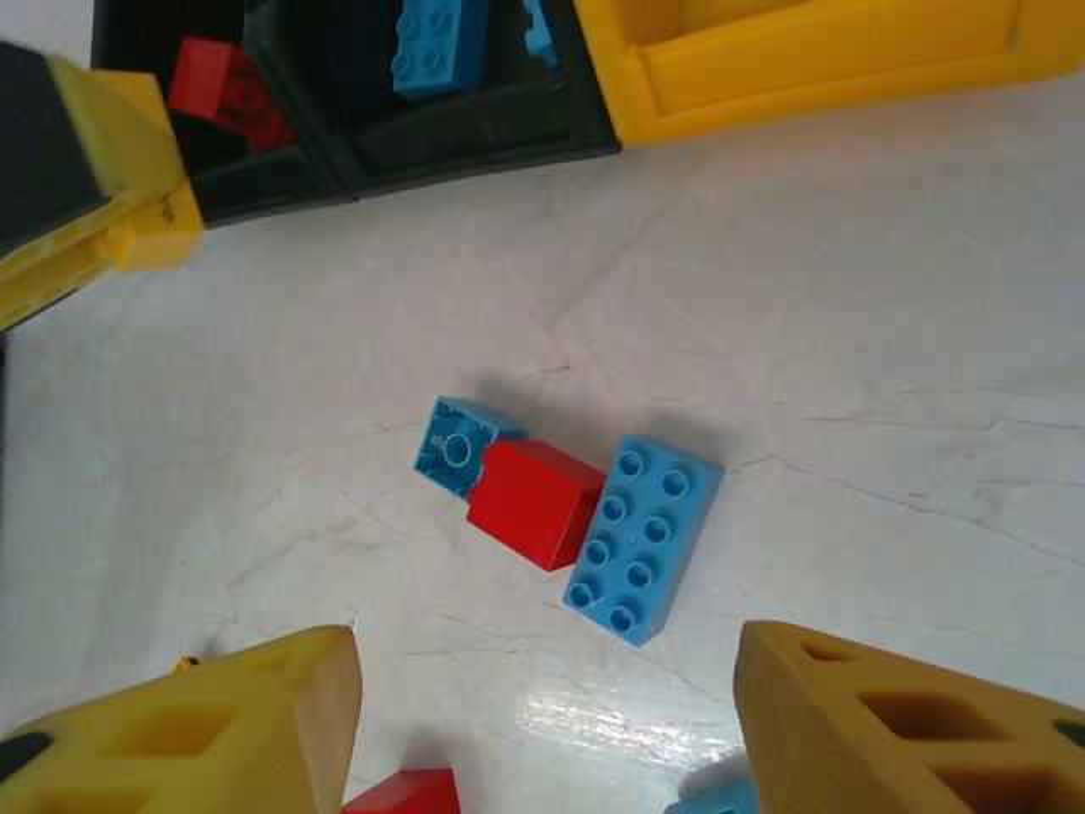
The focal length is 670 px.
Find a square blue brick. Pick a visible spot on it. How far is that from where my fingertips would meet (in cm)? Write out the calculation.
Where the fingertips would meet: pixel (545, 660), depth ≈ 9.3 cm
Square blue brick: pixel (438, 58), depth ≈ 26.1 cm
Ahead = object depth - fingertip depth = 26.1 - 9.3 = 16.8 cm
Right of the fingertips ≈ -3.9 cm
Down from the fingertips ≈ -17.3 cm
Straight-line distance = √(ahead² + right² + down²) = √(16.8² + (-3.9)² + (-17.3)²) = 24.4 cm
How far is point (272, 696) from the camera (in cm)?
7.0
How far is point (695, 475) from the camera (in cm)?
20.9
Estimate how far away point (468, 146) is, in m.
0.24
